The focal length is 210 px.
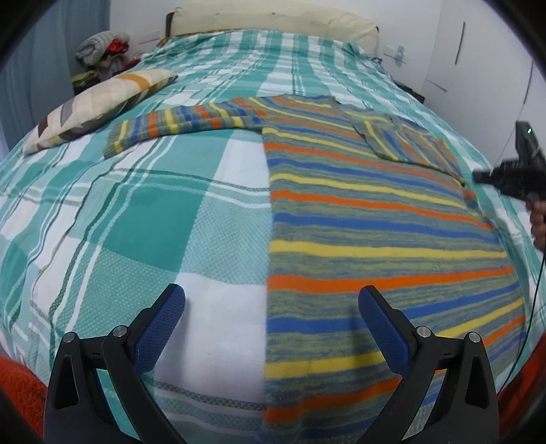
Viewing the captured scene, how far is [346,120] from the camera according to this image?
32.1 centimetres

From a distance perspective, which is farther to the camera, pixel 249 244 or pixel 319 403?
pixel 249 244

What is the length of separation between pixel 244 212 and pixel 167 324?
108 millimetres

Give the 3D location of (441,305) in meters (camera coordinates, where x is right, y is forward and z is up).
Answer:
(0.140, 0.122, -0.065)

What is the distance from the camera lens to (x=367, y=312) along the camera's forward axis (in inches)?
3.82

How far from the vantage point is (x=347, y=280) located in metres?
0.134

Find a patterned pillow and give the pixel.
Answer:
(95, 106)

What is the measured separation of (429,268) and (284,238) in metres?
0.132

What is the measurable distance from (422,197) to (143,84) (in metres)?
0.569

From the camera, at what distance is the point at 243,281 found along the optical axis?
0.133m

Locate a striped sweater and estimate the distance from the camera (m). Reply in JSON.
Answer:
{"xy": [369, 218], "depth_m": 0.172}

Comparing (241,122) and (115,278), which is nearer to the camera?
(115,278)

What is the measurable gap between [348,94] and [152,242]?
0.576 meters

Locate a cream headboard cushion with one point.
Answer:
(273, 20)

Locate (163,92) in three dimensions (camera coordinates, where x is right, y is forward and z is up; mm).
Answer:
(-250, 372, 313)

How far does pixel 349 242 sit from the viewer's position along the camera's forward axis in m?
0.154

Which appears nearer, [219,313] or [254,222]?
[219,313]

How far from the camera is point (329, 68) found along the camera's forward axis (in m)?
0.857

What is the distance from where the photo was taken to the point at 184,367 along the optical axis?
0.094m

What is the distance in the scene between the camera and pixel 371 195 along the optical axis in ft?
0.635
